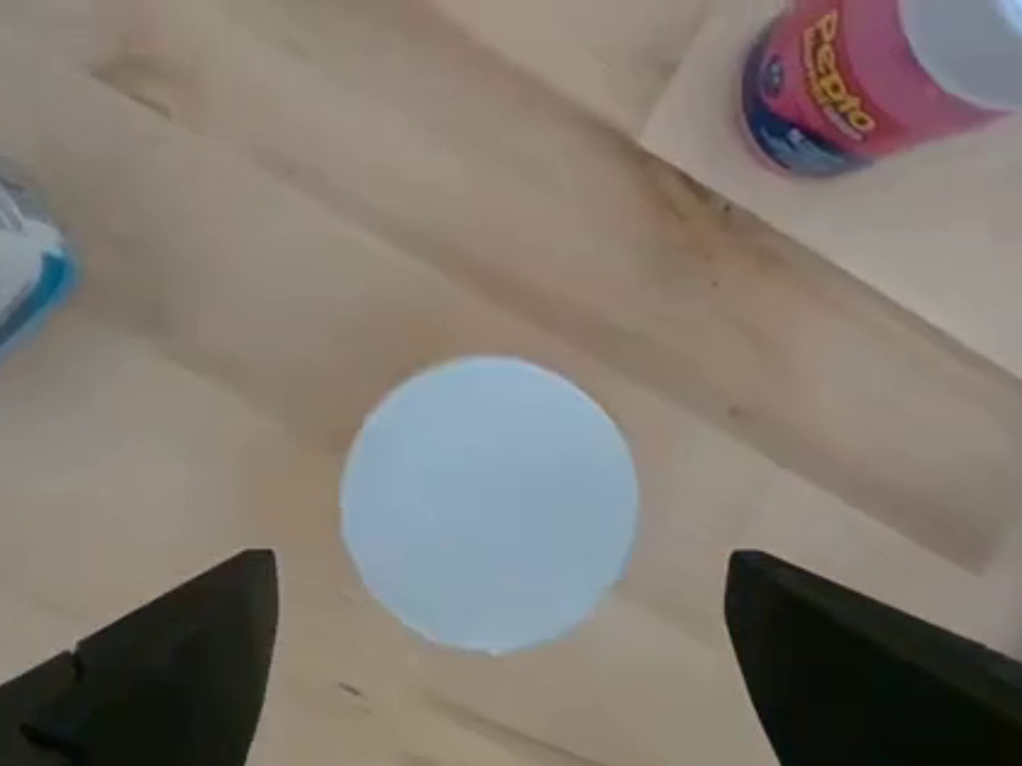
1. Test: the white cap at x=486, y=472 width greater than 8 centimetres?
no
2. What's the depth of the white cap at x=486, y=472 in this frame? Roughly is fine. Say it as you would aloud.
eleven centimetres
